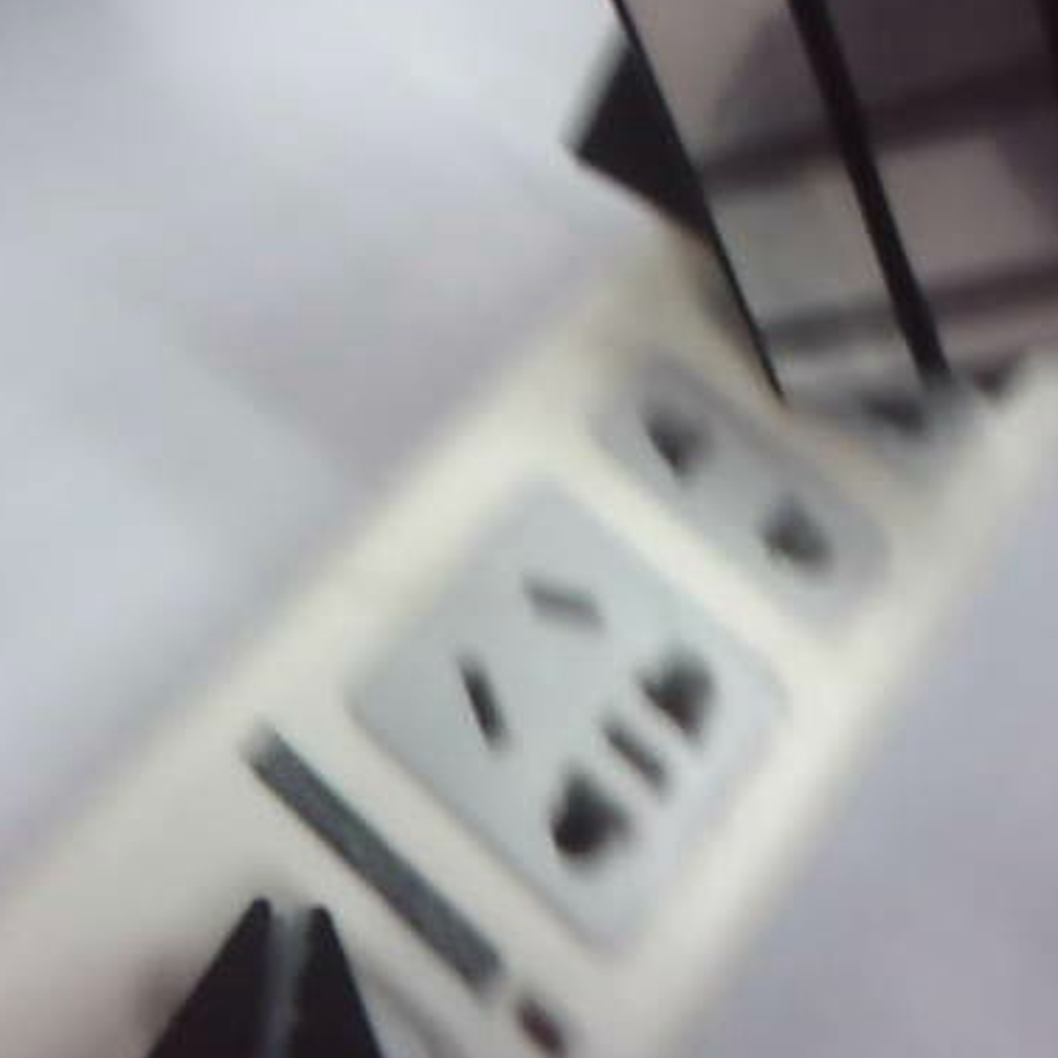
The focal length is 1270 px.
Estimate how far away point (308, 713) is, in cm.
12.1
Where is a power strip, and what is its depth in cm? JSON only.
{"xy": [786, 555], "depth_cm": 14.0}
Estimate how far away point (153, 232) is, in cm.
18.2
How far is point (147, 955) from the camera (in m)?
0.109
